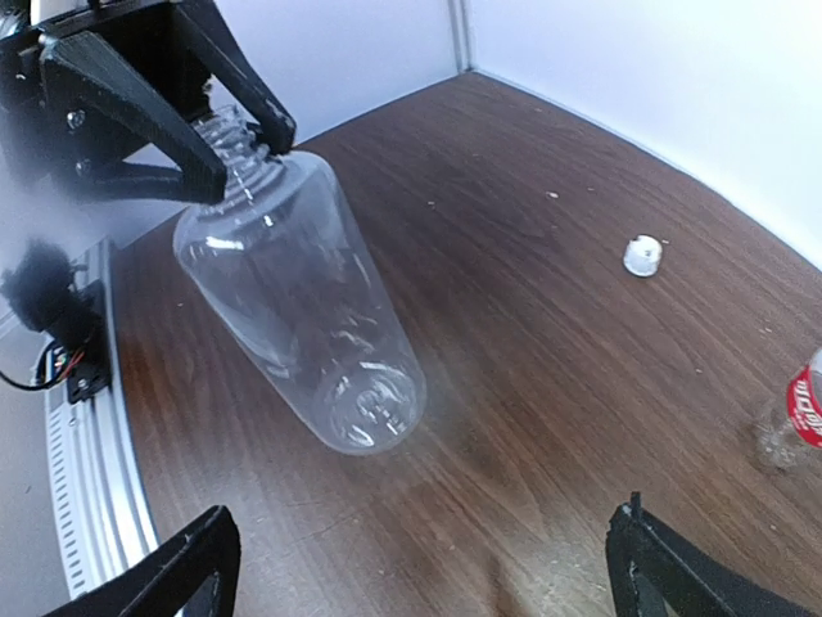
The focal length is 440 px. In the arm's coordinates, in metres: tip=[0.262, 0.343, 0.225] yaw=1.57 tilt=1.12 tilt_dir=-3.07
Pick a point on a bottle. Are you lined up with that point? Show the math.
Bottle: pixel (275, 256)
Spot straight below the gripper: (470, 585)
Error right in the image ≈ -0.044 m
Error up in the image ≈ 0.082 m
Image right, in the arm's axes = (cos(yaw), sin(yaw)) = (cos(1.57), sin(1.57)) = (0.001, 1.000)
Image up, in the arm's axes = (-sin(yaw), cos(yaw)) = (-1.000, 0.001)
Move = error right × image right + error up × image up = -0.044 × (0.001, 1.000) + 0.082 × (-1.000, 0.001) = (-0.082, -0.044) m
Target = tip + move = (0.262, 0.343) + (-0.082, -0.044) = (0.180, 0.299) m
Length of the move = √((-0.082)² + (-0.044)²) = 0.093 m
Lined up (within 0.02 m)? 0.093 ≥ 0.02, so no
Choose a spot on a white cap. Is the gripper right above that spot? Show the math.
White cap: pixel (644, 253)
Spot straight below the gripper: (470, 585)
Error right in the image ≈ 0.187 m
Error up in the image ≈ 0.260 m
Image right, in the arm's axes = (cos(yaw), sin(yaw)) = (cos(1.57), sin(1.57)) = (0.001, 1.000)
Image up, in the arm's axes = (-sin(yaw), cos(yaw)) = (-1.000, 0.001)
Move = error right × image right + error up × image up = 0.187 × (0.001, 1.000) + 0.260 × (-1.000, 0.001) = (-0.260, 0.187) m
Target = tip + move = (0.262, 0.343) + (-0.260, 0.187) = (0.002, 0.530) m
Length of the move = √((-0.260)² + 0.187²) = 0.320 m
Lined up (within 0.02 m)? 0.320 ≥ 0.02, so no
